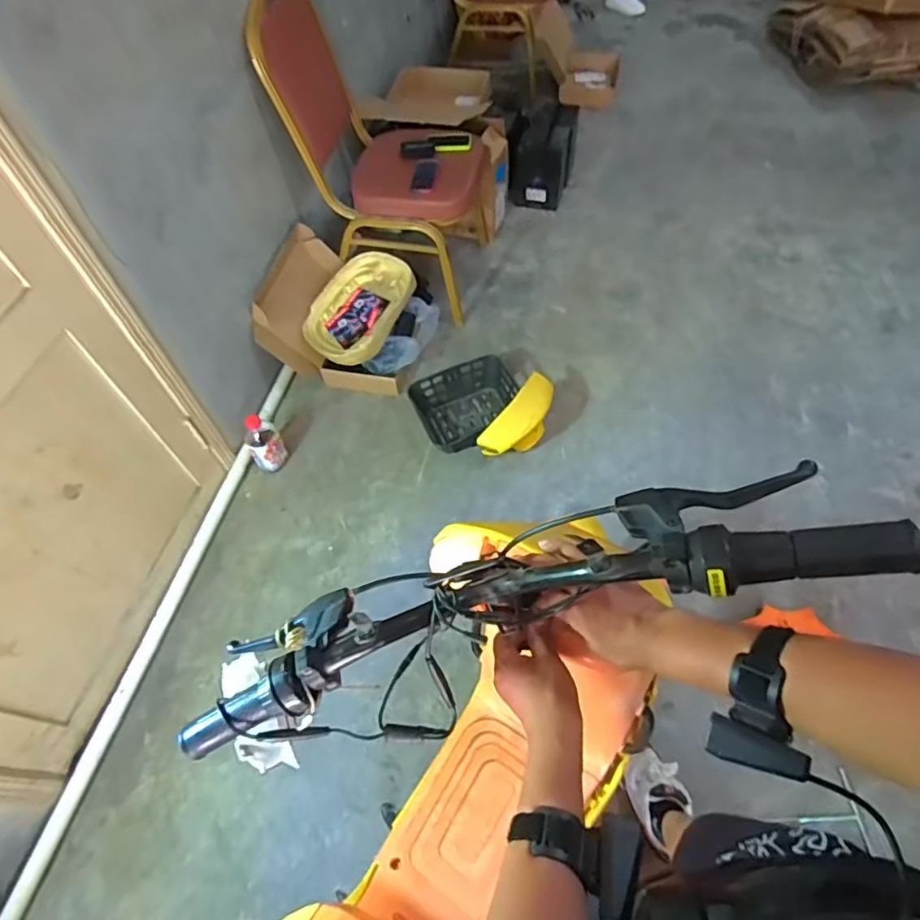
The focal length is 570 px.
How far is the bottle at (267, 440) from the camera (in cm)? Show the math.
Opposite edges: (251, 414), (277, 471)
Real size ≈ 17.9 cm
Size in the image = √((277 - 251)² + (471 - 414)²) = 63 px
Distance from the camera = focal length × real size / size in the image = 570 × 17.9 / 63 = 162.0 cm
